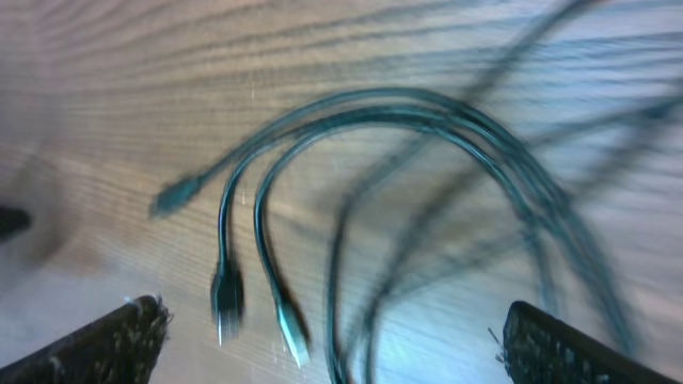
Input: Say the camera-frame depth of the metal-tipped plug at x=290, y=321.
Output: 0.175 m
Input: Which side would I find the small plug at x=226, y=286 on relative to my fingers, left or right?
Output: Left
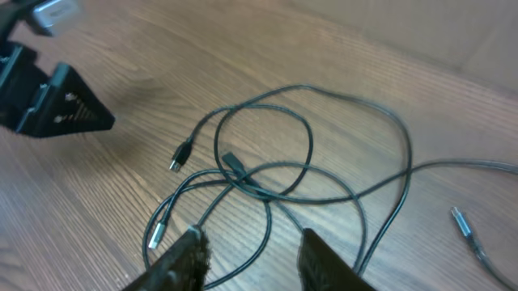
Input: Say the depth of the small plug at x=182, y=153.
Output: 0.343 m
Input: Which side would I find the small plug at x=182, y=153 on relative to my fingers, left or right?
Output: Left
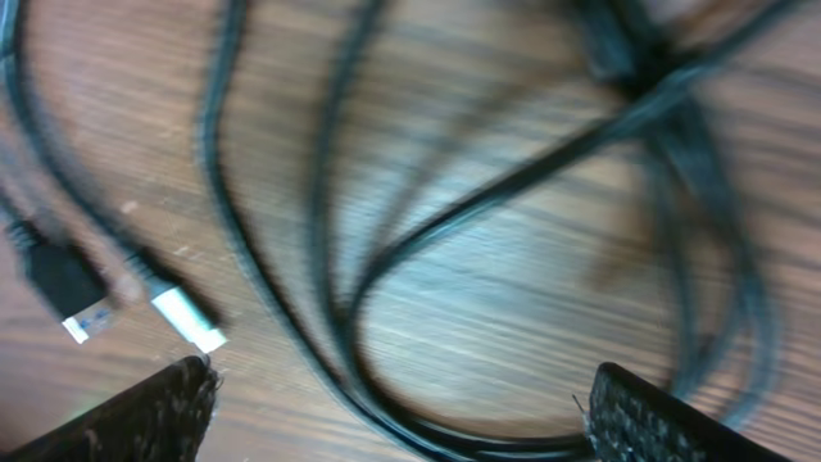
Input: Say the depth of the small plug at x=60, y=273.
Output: 0.158 m
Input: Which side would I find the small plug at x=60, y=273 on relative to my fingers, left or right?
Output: Left
